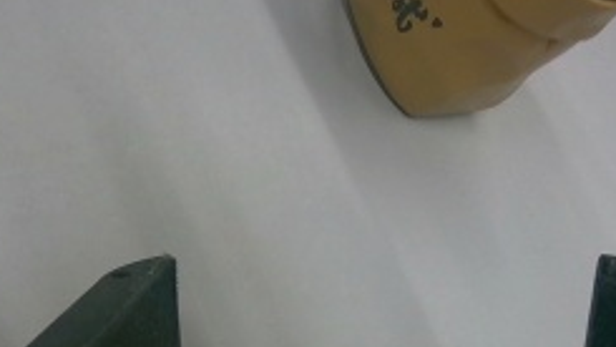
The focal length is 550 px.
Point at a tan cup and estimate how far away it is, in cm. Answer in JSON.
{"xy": [453, 38], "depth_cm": 18.1}
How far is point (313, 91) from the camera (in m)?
0.197
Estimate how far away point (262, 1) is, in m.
0.197
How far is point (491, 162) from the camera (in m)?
0.235
